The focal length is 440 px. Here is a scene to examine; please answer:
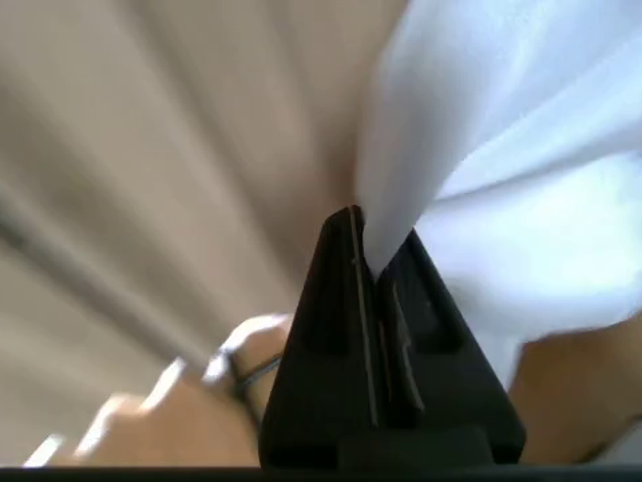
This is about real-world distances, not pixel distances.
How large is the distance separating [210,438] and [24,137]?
686 millimetres

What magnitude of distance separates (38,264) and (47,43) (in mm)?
258

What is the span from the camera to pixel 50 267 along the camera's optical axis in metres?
0.549

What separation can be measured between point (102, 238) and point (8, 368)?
23.9 cm

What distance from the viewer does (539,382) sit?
2.889ft

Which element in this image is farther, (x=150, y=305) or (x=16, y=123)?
(x=150, y=305)

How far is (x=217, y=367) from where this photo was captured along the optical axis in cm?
98.1

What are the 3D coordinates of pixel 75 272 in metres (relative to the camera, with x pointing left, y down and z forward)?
(0.337, 0.043, 0.602)

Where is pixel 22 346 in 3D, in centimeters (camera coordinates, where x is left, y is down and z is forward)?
(41.7, 14.7, 61.3)

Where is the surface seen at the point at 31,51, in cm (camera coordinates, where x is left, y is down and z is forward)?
(27.8, -18.2, 42.0)

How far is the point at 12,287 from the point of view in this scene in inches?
21.51

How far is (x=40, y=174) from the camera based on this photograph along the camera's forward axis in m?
0.509

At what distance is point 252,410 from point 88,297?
45.2 cm

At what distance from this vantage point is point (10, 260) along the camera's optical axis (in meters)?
0.522

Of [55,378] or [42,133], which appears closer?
[42,133]

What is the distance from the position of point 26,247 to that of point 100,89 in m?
0.208

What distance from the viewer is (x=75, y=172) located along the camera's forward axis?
52.8cm

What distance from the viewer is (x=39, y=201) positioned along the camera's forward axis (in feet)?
1.708

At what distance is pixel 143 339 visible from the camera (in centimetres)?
76.0

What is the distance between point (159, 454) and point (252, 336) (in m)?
0.311

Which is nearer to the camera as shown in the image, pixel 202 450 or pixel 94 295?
pixel 94 295
